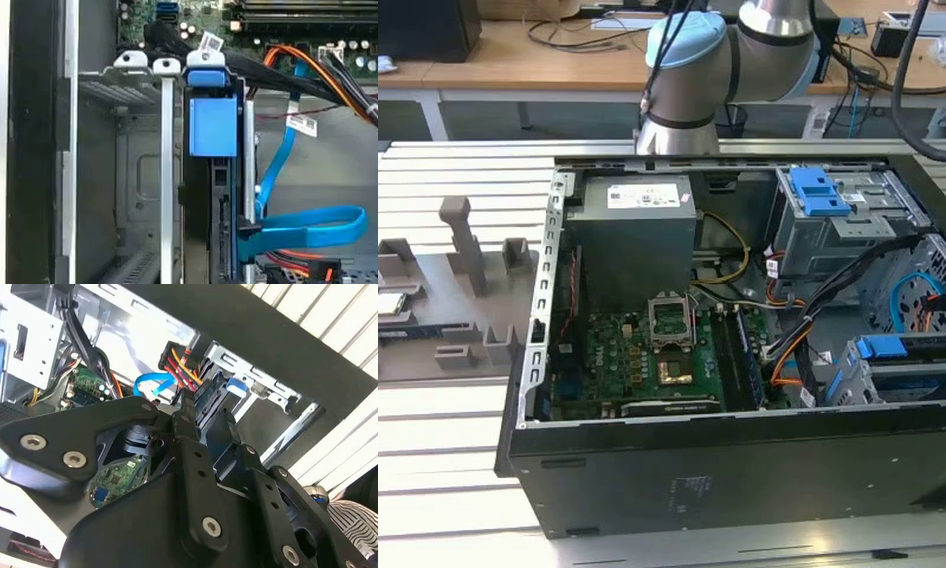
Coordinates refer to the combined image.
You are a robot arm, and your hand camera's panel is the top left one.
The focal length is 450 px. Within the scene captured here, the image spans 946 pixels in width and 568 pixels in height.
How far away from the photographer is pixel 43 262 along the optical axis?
0.192m

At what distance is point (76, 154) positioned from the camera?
201 millimetres

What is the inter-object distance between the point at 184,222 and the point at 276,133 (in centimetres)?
16.4

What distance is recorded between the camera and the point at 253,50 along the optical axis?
33.9cm

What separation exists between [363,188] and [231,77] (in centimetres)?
19.6

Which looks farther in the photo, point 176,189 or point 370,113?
point 370,113

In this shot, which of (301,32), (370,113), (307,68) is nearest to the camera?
(370,113)

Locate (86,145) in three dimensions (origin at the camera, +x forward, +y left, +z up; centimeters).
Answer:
(29.1, 6.4, -0.2)

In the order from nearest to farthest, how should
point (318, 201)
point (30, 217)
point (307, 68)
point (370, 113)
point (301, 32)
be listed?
point (30, 217), point (370, 113), point (307, 68), point (301, 32), point (318, 201)

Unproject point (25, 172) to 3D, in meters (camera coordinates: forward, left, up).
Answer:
(0.194, 0.067, -0.012)

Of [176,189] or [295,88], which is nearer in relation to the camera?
[176,189]

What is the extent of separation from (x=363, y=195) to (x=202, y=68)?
0.698 feet

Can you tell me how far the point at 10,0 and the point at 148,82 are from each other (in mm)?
72

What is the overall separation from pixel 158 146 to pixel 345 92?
0.154 meters

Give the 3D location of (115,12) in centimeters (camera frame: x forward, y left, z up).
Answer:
(34.3, 5.4, 9.8)

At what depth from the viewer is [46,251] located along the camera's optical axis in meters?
0.192

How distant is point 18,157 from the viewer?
0.194 meters

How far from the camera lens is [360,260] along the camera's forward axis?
0.345 metres

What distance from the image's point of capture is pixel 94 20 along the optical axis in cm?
28.4

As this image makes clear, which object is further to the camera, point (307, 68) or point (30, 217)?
point (307, 68)

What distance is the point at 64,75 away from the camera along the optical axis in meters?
0.198

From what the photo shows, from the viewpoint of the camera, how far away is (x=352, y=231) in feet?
0.649

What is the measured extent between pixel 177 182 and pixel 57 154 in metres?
0.054
